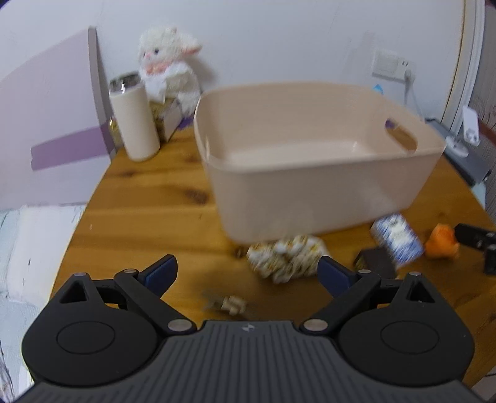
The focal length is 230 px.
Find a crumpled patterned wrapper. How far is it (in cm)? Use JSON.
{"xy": [287, 257], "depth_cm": 22.3}
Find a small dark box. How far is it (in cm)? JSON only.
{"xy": [377, 261], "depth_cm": 20.2}
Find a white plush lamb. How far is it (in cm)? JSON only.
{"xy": [168, 65], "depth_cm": 42.9}
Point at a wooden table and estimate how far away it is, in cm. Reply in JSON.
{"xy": [139, 211], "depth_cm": 30.2}
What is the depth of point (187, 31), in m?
0.459
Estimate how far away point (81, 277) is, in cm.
7.6
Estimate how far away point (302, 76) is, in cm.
57.1
